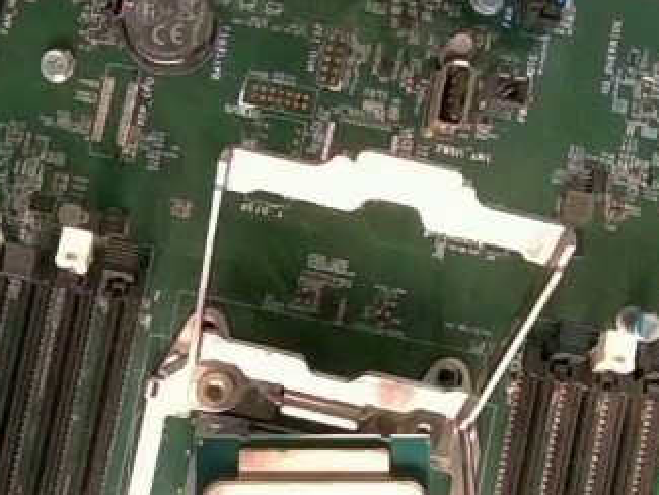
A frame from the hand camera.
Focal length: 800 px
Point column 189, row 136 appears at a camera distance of 0.182 meters.
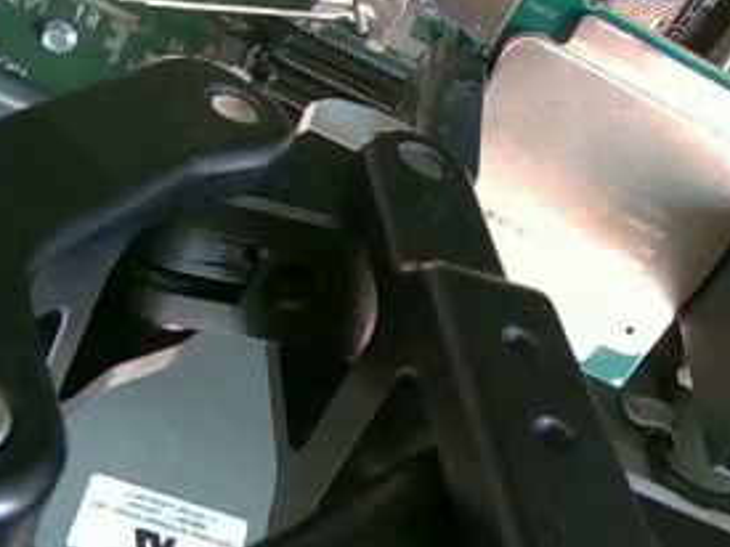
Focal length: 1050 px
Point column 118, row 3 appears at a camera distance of 0.255 meters.
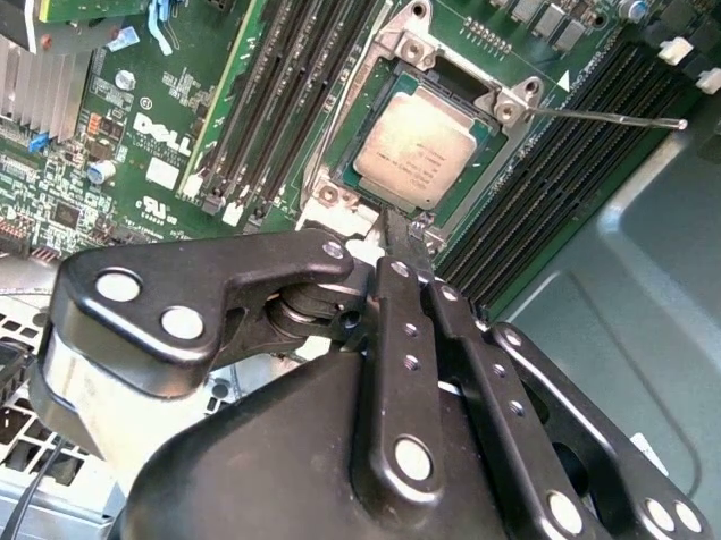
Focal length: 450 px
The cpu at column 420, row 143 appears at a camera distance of 0.189 meters.
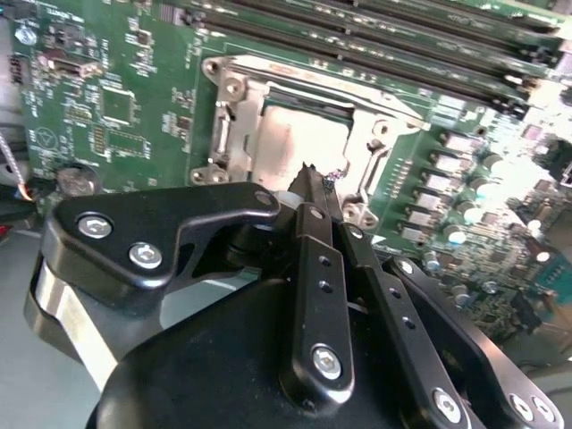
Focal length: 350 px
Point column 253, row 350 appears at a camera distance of 0.068 meters.
